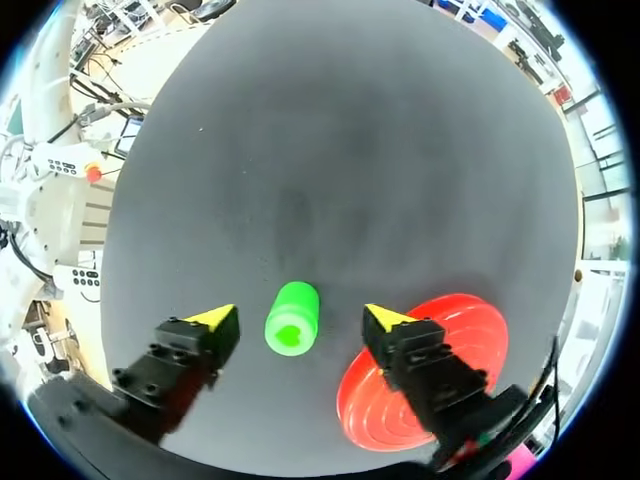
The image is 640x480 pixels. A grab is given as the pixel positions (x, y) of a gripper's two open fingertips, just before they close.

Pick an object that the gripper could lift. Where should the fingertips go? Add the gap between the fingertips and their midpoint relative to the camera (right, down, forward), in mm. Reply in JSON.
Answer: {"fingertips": [[258, 297], [335, 322]], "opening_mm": 45, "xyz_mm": [-6, 42, 111]}

